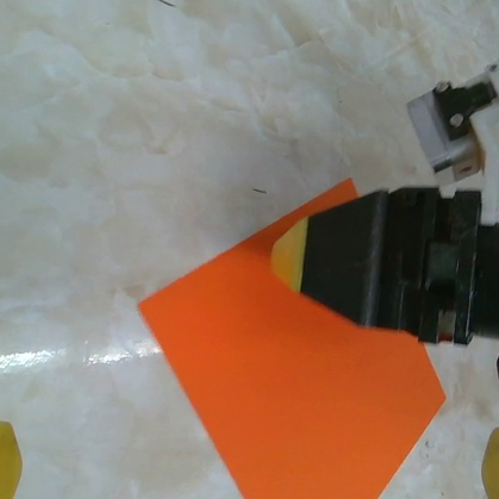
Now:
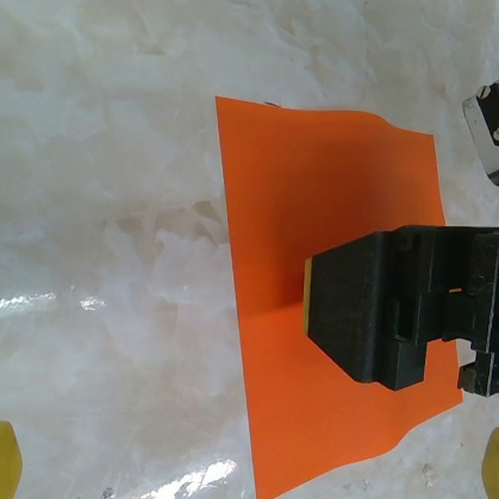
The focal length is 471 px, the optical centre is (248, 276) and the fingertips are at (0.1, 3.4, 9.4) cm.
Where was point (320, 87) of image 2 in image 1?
[300, 173]
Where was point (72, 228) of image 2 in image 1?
[88, 294]
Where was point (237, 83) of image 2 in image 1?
[227, 173]
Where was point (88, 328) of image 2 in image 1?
[98, 376]
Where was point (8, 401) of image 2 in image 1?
[30, 437]
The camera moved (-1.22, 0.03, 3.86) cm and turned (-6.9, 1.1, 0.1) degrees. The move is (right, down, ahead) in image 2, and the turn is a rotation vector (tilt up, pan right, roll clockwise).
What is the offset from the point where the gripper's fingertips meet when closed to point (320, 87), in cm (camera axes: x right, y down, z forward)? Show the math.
Match in image 1: (300, 173)
Lens distortion: small
Without the rotation = (300, 173) rotated by (6.9, -1.1, -0.1) degrees = (292, 112)
Shift in x = 292 − 320 = -28 px
Pixels from centre = 292 − 248 = 44 px
Depth = (focal length × move right − pixels from centre × move ahead) / shift = (471 × (-1.22) − 44 × 3.86) / (-28) = (-574.62 − 169.84) / (-28) = -744.46 / (-28) = 26.6 cm
Right of the camera = (x − centre x) × depth / focal length = (320 − 248) × 26.6 / 471 = 4.1 cm
Down from the camera = (y − centre y) × depth / focal length = (87 − 276) × 26.6 / 471 = -10.7 cm
From the fingertips = (right, down, depth) − fingertips = (4.1, -10.7, 26.6) − (0.1, 3.4, 9.4) = (4.0, -14.1, 17.2) cm
If I closed now, would that point be between the fingertips? no
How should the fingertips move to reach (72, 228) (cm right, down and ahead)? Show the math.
Match in image 1: (88, 294)
Lens distortion: small
Without the rotation = (88, 294) rotated by (6.9, -1.1, -0.1) degrees = (77, 237)
Shift in y = 237 − 228 = 9 px, too small to triangulate
Estimated depth ≈ 17.1 cm
Right of the camera = (x − centre x) × depth / focal length = (72 − 248) × 17.1 / 471 = -6.4 cm
Down from the camera = (y − centre y) × depth / focal length = (228 − 276) × 17.1 / 471 = -1.7 cm
From the fingertips = (right, down, depth) − fingertips = (-6.4, -1.7, 17.1) − (0.1, 3.4, 9.4) = (-6.5, -5.1, 7.7) cm
If I closed now, would that point be between the fingertips? no
